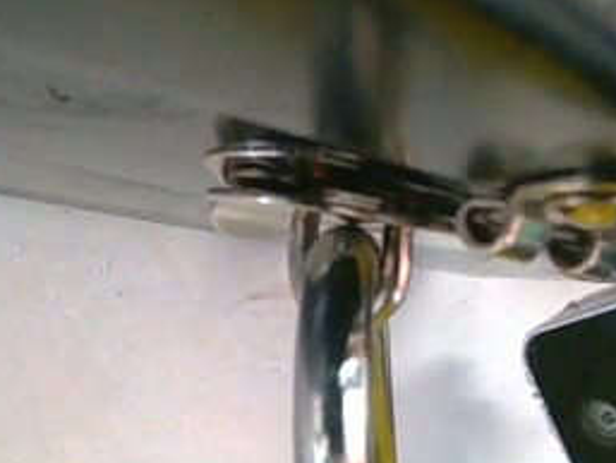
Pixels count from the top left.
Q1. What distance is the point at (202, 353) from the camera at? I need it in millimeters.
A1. 145 millimeters.

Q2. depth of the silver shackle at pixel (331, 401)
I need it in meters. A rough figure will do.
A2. 0.06 meters.

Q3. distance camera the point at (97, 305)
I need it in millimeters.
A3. 129 millimeters.

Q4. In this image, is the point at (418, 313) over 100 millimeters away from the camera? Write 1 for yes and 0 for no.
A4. 1

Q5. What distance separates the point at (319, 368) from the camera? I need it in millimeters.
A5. 62 millimeters.

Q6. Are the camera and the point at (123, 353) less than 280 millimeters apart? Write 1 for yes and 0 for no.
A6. 1

